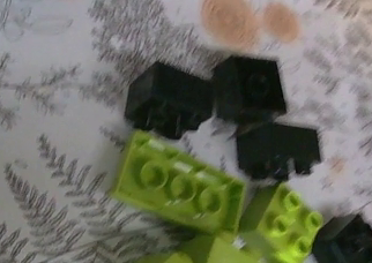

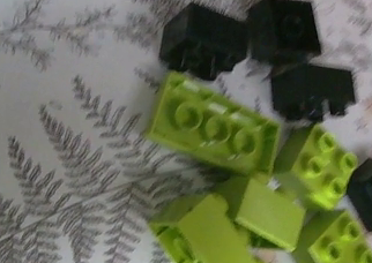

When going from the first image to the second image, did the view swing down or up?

down

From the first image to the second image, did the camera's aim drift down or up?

down

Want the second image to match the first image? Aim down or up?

up

